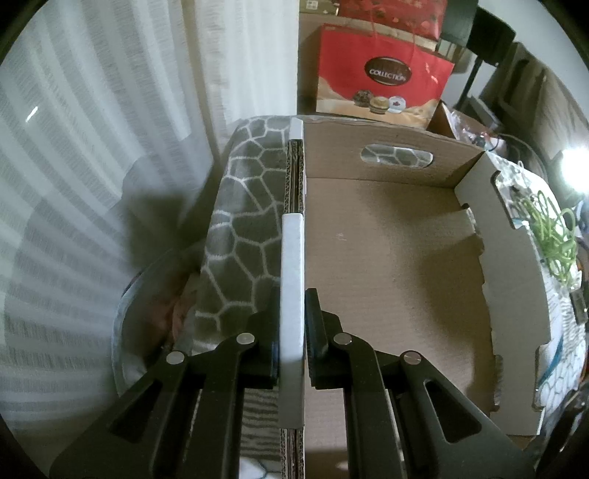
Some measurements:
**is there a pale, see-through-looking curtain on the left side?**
yes, there is

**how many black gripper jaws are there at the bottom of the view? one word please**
two

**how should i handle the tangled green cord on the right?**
lift it gently and loosen the loops slowly so it doesn't snag on anything nearby.

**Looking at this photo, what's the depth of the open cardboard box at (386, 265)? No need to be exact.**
6 inches

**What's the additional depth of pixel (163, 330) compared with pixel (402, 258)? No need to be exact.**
10 inches

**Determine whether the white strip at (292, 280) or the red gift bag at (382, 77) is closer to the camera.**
the white strip

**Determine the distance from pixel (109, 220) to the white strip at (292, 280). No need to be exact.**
10 inches

